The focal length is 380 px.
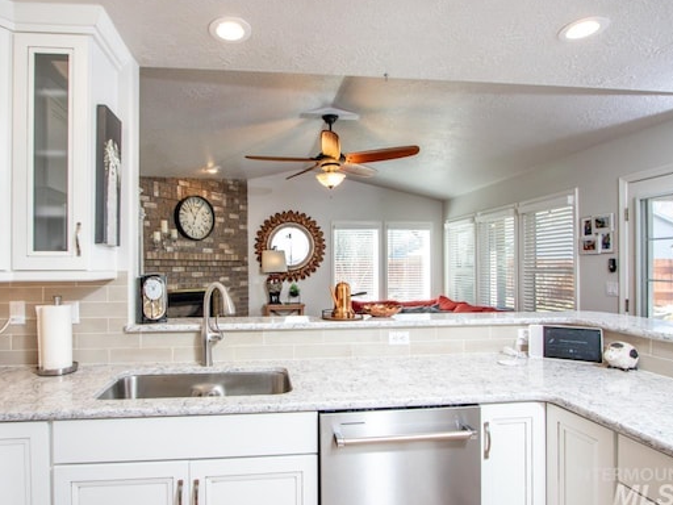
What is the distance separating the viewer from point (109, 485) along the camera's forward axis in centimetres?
113

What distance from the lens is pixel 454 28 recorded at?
63.2 inches

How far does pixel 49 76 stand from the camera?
1.37 metres

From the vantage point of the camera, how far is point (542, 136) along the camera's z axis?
3526 mm

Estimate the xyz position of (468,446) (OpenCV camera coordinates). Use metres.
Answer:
(0.45, 0.67, 1.34)

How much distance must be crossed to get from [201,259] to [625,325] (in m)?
4.71

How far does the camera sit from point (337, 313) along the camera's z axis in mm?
1968

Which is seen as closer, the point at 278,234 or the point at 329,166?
the point at 329,166

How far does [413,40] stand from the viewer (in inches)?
66.1

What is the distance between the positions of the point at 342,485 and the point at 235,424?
16.1 inches

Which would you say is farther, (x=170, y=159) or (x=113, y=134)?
(x=170, y=159)

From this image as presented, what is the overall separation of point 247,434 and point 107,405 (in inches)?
18.5

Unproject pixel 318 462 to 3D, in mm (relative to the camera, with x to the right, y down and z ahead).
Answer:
(-63, 699, 1252)

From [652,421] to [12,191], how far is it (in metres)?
2.23

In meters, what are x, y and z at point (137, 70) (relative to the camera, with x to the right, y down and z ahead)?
(-1.00, -0.90, 1.84)

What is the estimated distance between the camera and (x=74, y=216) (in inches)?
53.5

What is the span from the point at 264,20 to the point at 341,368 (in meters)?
1.46

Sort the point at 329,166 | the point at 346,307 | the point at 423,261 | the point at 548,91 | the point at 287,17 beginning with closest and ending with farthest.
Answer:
the point at 287,17 → the point at 346,307 → the point at 548,91 → the point at 329,166 → the point at 423,261

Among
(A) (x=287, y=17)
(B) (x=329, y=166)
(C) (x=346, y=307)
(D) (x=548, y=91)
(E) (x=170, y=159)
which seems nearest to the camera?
(A) (x=287, y=17)

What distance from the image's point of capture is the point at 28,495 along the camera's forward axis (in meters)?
1.09

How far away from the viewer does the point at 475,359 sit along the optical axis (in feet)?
6.18

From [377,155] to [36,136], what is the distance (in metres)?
2.48

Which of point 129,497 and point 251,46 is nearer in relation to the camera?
point 129,497
